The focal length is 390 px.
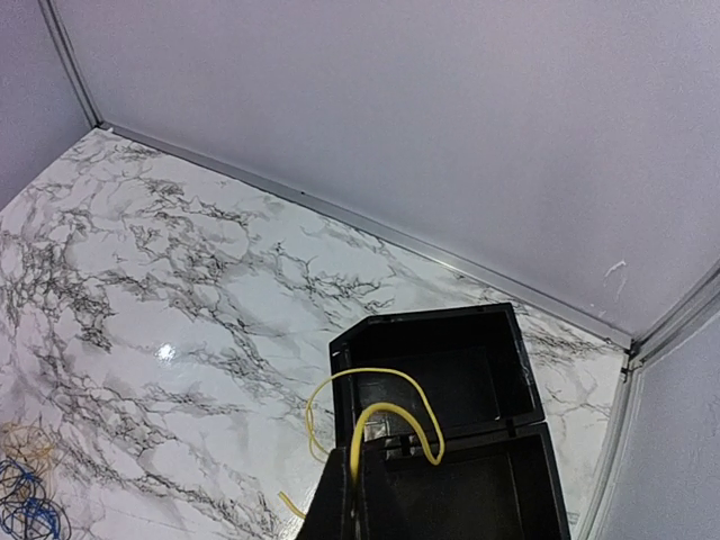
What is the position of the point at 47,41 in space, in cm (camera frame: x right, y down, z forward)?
(-68.2, -50.9, 58.2)

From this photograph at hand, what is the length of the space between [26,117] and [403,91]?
33.55 inches

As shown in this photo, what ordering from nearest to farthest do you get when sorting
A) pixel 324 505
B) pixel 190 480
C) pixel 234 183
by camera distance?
pixel 324 505 → pixel 190 480 → pixel 234 183

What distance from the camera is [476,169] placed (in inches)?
15.31

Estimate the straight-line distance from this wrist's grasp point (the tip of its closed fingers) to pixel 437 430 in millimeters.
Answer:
216

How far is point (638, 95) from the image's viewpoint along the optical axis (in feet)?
0.777

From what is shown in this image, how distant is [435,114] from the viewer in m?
0.366

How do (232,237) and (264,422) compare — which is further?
(232,237)

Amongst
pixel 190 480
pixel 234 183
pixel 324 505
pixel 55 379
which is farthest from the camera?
pixel 234 183

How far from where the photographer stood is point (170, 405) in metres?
0.375

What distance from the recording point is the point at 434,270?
474 mm

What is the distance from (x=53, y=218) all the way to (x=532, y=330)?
792mm

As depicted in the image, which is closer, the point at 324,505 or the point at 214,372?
the point at 324,505

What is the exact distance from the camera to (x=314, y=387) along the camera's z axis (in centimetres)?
38.9

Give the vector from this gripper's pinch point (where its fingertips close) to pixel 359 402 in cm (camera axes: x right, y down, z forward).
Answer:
(0.7, 8.2, 27.7)

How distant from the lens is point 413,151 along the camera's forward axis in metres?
0.417

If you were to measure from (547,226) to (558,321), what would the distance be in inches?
4.79

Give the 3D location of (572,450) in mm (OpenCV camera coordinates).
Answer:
(232, 192, 331)

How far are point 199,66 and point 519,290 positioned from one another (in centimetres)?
53.5

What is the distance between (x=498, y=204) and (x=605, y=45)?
0.690 feet

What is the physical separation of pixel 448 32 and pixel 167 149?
570 mm

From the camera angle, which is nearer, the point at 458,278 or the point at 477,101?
the point at 477,101

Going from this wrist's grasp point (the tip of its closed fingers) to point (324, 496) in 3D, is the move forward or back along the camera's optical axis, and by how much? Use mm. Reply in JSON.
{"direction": "back", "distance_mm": 24}

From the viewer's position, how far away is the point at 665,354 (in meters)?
0.363

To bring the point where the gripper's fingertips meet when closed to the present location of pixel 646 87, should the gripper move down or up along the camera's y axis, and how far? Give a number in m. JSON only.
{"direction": "up", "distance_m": 0.198}

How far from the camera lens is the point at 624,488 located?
304 millimetres

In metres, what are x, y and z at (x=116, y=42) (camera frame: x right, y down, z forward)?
(-0.425, -0.407, 0.533)
